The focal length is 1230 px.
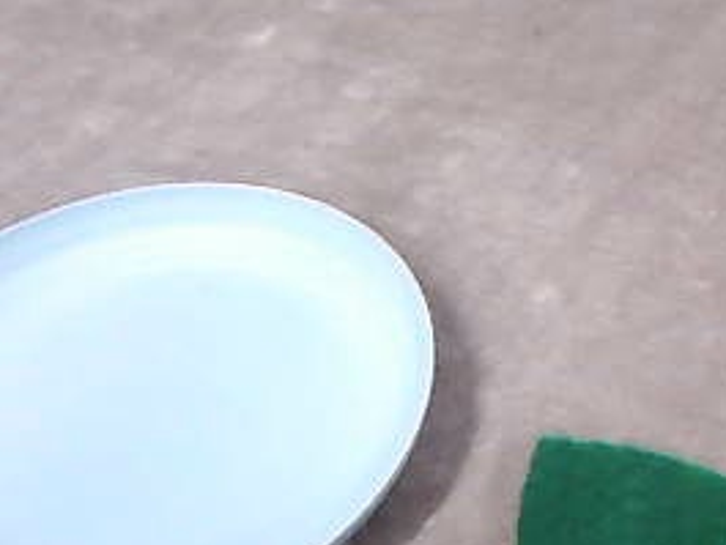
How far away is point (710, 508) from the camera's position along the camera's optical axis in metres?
0.337

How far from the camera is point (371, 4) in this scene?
24.36 inches

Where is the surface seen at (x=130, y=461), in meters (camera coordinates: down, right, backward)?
(0.063, -0.076, -0.428)

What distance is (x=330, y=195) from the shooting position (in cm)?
52.0

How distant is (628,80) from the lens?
0.544 m

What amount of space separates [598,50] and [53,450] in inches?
11.56

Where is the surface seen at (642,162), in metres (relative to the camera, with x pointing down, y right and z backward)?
(-0.046, 0.114, -0.504)

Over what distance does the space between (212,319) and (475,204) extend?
0.114 metres

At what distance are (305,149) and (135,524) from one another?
19.7cm

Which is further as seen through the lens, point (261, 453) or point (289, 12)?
point (289, 12)

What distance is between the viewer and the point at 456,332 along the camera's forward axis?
45.2 cm

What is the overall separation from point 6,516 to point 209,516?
0.066 metres

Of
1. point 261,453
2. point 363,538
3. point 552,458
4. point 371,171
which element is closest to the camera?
point 552,458

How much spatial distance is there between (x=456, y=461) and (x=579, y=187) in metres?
0.144

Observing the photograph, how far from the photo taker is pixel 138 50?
61.7 centimetres

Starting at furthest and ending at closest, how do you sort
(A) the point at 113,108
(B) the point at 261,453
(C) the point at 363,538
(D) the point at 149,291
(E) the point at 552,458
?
1. (A) the point at 113,108
2. (D) the point at 149,291
3. (B) the point at 261,453
4. (C) the point at 363,538
5. (E) the point at 552,458

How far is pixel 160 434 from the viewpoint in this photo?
0.434 meters

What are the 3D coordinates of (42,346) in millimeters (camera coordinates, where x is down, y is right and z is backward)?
(28, -113, -475)

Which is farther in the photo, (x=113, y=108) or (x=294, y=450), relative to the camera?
(x=113, y=108)

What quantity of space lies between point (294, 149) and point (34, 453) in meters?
0.176

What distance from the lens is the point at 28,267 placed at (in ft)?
1.614

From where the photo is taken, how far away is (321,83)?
577 mm

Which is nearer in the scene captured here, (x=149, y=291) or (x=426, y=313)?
(x=426, y=313)
